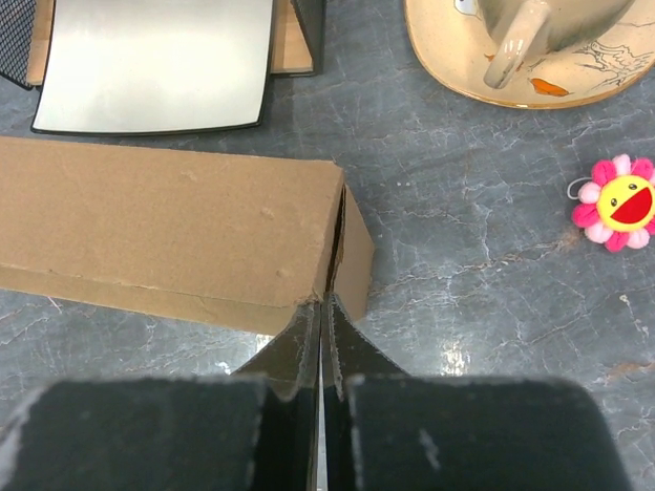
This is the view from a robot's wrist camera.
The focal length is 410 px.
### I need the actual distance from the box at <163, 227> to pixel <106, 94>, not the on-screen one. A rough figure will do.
0.26 meters

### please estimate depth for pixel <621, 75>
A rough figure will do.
0.29 meters

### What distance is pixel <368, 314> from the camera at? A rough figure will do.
0.33 meters

